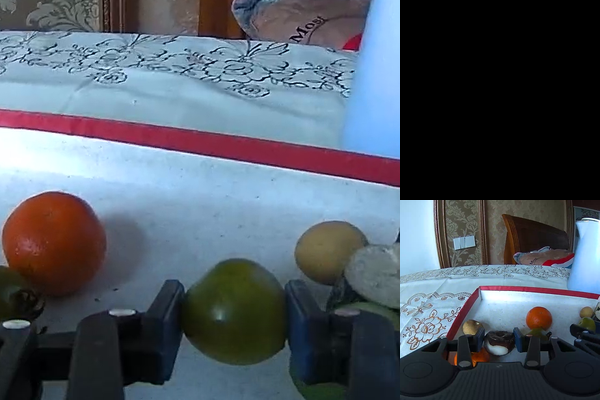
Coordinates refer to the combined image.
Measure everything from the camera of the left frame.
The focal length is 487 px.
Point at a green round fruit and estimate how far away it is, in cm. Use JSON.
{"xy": [234, 313], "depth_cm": 12.7}
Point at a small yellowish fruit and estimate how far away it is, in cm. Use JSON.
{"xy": [326, 251], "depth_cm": 19.7}
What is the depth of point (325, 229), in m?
0.203
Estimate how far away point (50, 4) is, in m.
0.892
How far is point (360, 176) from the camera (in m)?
0.243
